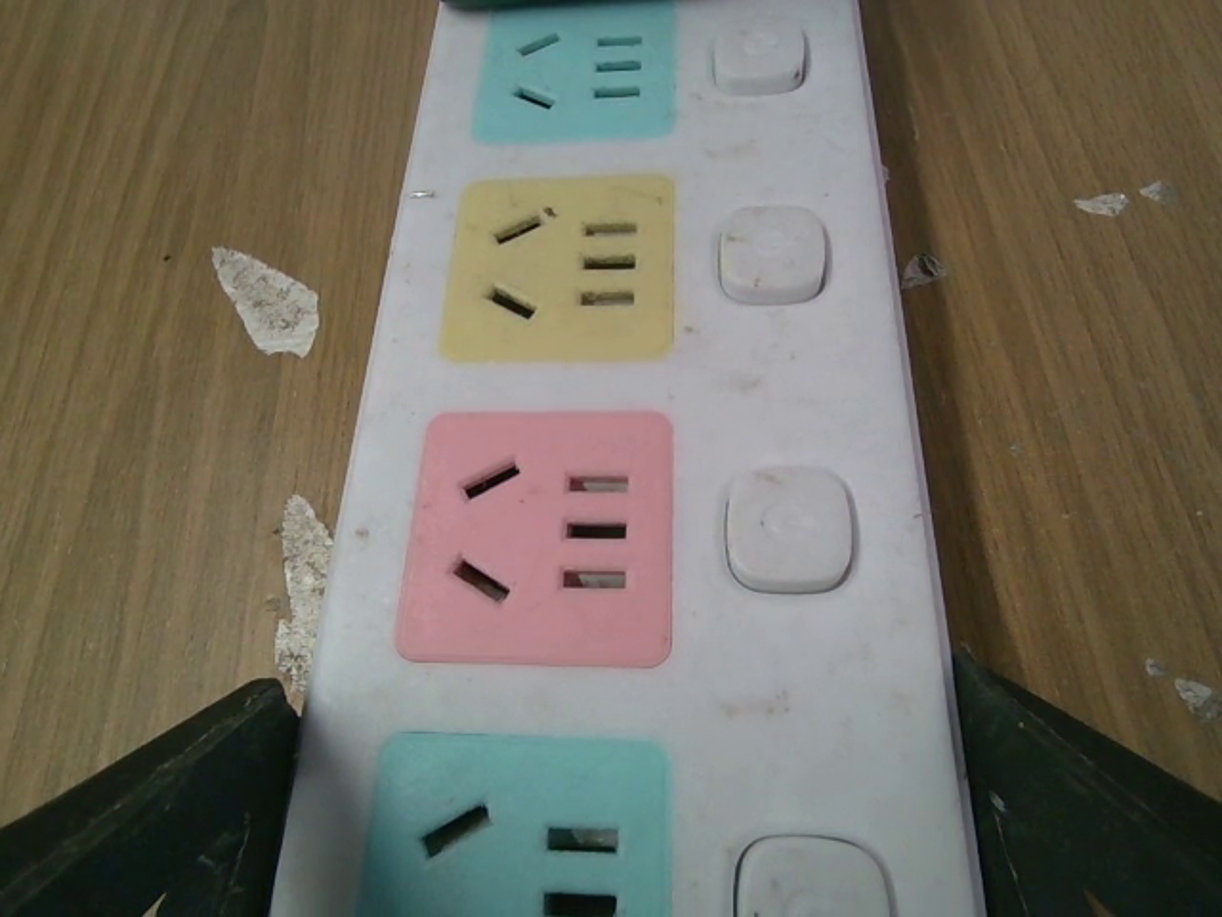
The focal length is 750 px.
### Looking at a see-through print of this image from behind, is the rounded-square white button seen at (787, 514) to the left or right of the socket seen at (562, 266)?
left

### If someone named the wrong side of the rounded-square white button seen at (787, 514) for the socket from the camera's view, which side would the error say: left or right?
right

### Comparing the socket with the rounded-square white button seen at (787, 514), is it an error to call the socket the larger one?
no

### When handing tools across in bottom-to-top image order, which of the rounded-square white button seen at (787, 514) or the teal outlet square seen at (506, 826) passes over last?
the rounded-square white button

